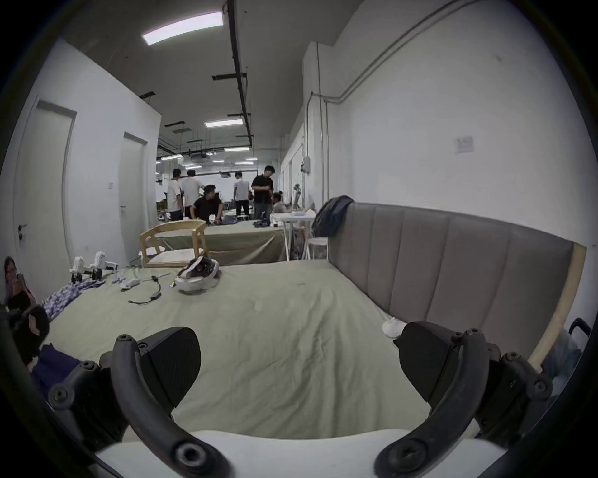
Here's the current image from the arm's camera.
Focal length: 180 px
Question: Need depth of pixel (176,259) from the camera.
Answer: 47.4 inches

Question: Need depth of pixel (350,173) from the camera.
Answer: 132.0 inches

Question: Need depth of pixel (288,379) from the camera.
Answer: 12.9 inches

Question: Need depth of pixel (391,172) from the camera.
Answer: 84.8 inches

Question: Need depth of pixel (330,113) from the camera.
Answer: 132.2 inches

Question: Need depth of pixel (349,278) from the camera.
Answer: 33.8 inches

